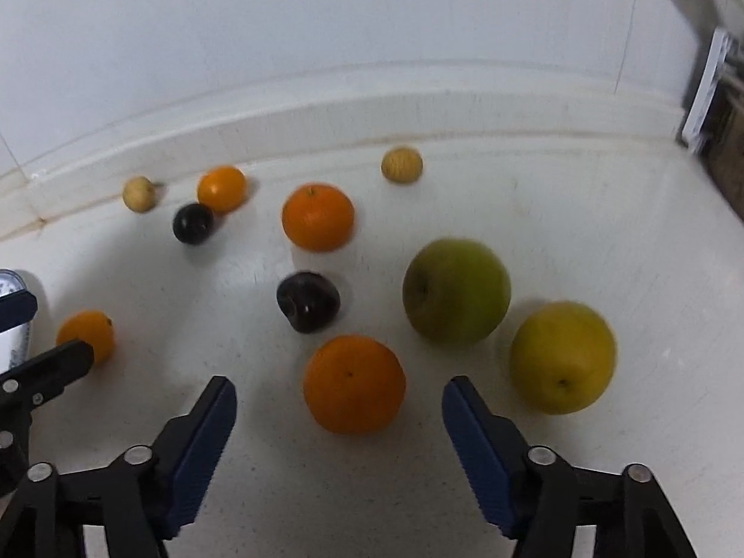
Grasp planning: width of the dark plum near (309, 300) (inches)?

1.1 inches

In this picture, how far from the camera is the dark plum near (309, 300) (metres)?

The camera is 0.167 metres from the dark plum near (309, 300).

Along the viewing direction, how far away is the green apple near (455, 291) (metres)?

Depth: 0.141 metres.

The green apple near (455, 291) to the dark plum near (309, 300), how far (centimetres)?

roughly 6.5 centimetres

